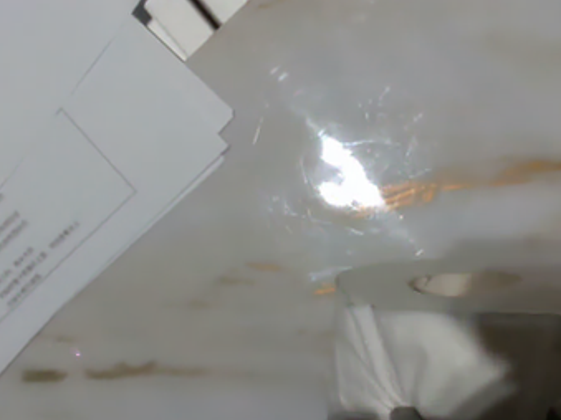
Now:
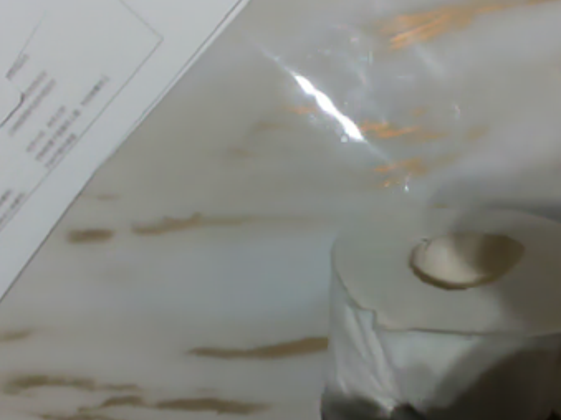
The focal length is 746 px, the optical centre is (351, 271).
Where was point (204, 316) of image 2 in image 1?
out of view
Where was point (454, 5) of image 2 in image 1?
[420, 181]
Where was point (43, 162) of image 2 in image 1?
[6, 300]
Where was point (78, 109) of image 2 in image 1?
[46, 251]
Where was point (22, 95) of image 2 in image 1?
out of view
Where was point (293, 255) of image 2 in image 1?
[246, 411]
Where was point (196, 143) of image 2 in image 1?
[158, 292]
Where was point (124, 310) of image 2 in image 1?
out of view
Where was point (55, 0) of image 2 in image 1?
[35, 146]
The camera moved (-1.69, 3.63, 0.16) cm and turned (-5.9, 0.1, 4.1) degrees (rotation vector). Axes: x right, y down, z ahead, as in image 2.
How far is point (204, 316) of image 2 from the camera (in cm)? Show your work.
Match in image 1: out of view, so can't triangulate
Estimated depth ≈ 32.7 cm
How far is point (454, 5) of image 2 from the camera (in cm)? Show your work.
Match in image 1: (420, 181)
Lens distortion: small
Without the rotation = (420, 181) rotated by (5.9, -0.1, -4.1) degrees = (410, 97)
Parallax in y = 97 − 5 = 92 px
Pixels from centre = 97 − 271 = -174 px
Depth = (focal length × move down − pixels from centre × move ahead) / parallax = (746 × 3.63 − (-174) × 0.16) / 92 = (2707.98 − (-27.84)) / 92 = 2735.82 / 92 = 29.7 cm
